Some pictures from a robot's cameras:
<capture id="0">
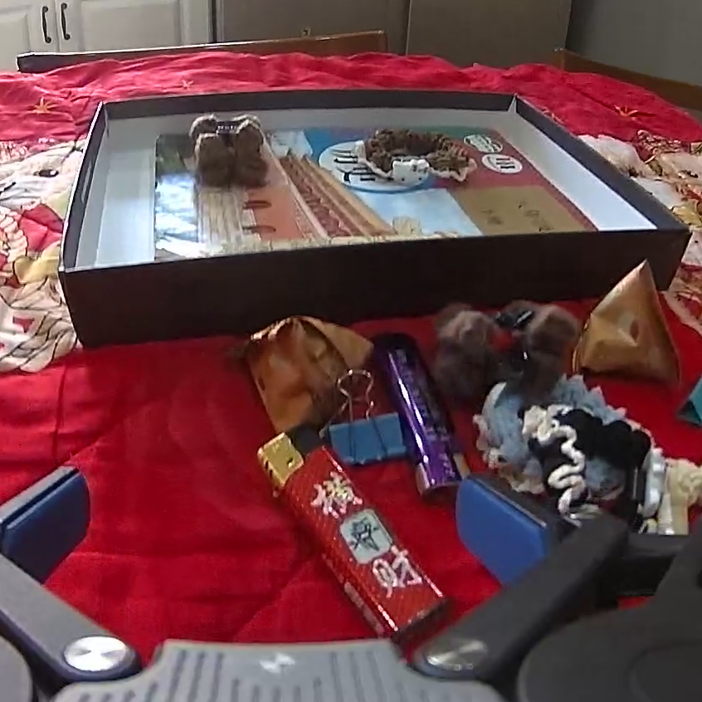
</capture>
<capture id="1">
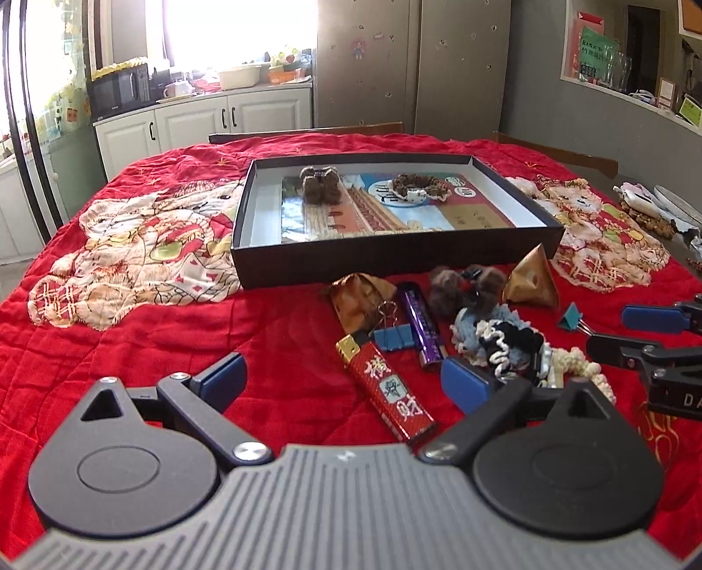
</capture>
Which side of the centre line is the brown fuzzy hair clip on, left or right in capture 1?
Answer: right
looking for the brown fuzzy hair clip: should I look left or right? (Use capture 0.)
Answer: right
